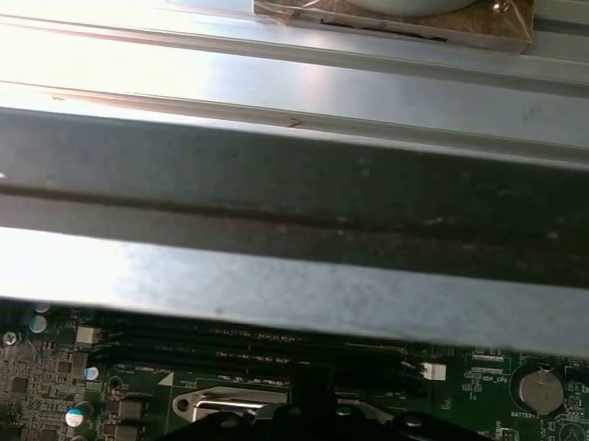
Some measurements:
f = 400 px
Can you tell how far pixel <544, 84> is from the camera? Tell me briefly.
Along the camera's viewing axis, pixel <544, 84> is 23.5 centimeters out.
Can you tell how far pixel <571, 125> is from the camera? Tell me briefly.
Along the camera's viewing axis, pixel <571, 125> is 23.1 centimeters out.
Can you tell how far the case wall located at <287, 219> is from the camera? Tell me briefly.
Along the camera's viewing axis, the case wall located at <287, 219> is 3.8 centimeters out.
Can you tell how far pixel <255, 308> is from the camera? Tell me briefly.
Along the camera's viewing axis, pixel <255, 308> is 3.8 centimeters out.
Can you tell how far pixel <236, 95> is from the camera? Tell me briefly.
Along the camera's viewing axis, pixel <236, 95> is 22.5 centimeters out.
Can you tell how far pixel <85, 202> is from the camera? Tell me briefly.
Along the camera's viewing axis, pixel <85, 202> is 3.8 centimeters out.
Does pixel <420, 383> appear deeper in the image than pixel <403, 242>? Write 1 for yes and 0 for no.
1
